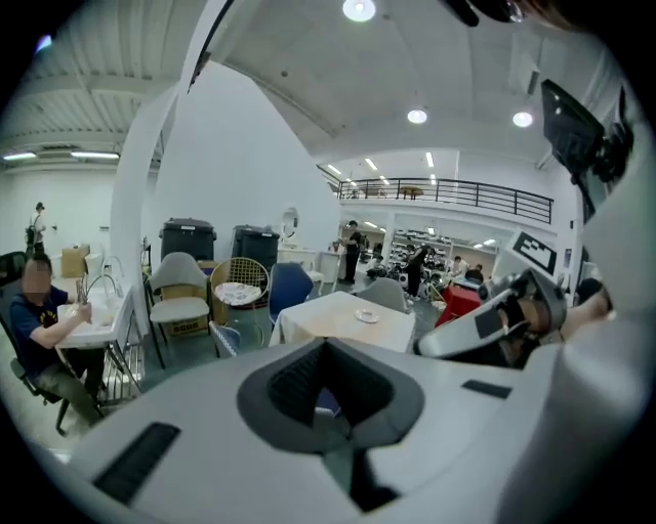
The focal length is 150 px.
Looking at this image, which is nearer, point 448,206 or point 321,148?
point 448,206

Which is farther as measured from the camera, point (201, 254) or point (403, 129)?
point (403, 129)

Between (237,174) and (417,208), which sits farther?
(417,208)

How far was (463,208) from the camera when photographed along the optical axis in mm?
2944

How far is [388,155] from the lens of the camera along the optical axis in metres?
5.67

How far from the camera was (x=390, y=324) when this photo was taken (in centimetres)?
81.3

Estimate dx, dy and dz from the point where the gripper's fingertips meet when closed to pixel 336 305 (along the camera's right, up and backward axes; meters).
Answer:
(0.070, -0.229, -0.858)

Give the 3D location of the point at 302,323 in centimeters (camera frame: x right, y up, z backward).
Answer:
(-10.3, -29.8, -70.2)

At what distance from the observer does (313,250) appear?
11.674 ft

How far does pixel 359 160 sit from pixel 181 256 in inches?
312.62

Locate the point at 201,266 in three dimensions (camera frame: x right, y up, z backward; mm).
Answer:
(-1153, -47, -1226)

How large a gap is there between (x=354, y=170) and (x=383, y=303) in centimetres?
797.0

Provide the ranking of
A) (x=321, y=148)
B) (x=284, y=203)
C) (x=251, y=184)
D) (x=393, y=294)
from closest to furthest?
(x=393, y=294) → (x=251, y=184) → (x=284, y=203) → (x=321, y=148)

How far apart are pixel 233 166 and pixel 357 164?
673.6 centimetres

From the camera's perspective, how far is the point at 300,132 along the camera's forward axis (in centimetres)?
554.7

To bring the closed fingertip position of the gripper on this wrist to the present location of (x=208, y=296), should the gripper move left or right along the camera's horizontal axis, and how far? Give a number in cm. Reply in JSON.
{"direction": "left", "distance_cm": 90.6}

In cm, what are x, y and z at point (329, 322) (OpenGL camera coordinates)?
(2.5, -31.1, -74.9)

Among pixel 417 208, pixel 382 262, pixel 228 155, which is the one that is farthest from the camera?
pixel 382 262

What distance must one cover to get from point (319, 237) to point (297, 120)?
5.40 meters

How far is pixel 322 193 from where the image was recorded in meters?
3.45

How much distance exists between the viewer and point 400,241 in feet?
16.05

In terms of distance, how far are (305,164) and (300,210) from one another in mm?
993

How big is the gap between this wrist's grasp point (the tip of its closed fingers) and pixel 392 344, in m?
0.70

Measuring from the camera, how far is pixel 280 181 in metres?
2.58

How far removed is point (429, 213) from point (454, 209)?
2.166 ft

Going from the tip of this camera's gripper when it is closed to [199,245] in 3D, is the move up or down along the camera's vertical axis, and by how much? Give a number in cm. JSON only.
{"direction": "up", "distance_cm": 22.2}

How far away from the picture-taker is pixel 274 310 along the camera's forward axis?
1.09m
